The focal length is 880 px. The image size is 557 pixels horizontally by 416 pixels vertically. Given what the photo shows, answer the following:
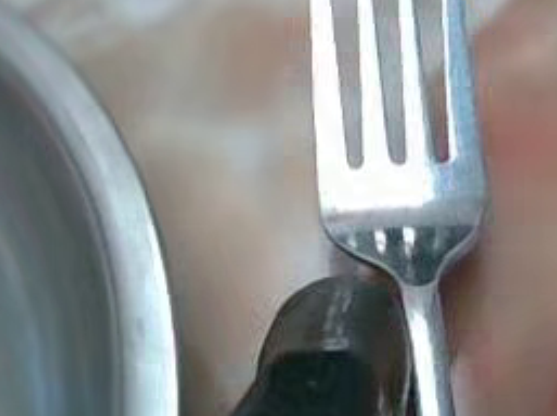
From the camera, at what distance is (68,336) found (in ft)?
0.370

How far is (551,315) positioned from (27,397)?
0.071 meters

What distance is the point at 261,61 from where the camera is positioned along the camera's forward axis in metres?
0.163

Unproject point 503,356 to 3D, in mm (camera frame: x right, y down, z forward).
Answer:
(31, 20, 117)

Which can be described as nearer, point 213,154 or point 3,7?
point 3,7

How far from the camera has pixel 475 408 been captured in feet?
0.369

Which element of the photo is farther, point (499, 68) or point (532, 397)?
point (499, 68)

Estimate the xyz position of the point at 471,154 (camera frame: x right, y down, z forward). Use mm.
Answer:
(29, -8, 129)

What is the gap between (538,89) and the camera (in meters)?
0.151

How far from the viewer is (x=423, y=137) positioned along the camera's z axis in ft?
0.441

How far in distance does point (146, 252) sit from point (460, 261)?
5.1 cm

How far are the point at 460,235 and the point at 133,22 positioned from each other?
0.275ft

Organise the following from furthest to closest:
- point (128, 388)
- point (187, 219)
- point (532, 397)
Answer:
point (187, 219) > point (532, 397) > point (128, 388)

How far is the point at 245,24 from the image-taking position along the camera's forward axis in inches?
6.73

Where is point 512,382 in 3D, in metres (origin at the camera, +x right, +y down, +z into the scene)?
(0.031, 0.023, 0.114)

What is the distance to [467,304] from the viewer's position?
124 mm

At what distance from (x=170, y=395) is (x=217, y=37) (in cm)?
9.6

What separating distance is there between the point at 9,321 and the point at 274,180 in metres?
0.045

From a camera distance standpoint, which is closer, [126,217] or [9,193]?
[126,217]

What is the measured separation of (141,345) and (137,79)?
81 millimetres

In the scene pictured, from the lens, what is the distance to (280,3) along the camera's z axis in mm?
175

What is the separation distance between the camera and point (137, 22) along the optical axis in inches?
6.88

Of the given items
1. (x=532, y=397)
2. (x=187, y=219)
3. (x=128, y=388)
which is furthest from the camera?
(x=187, y=219)
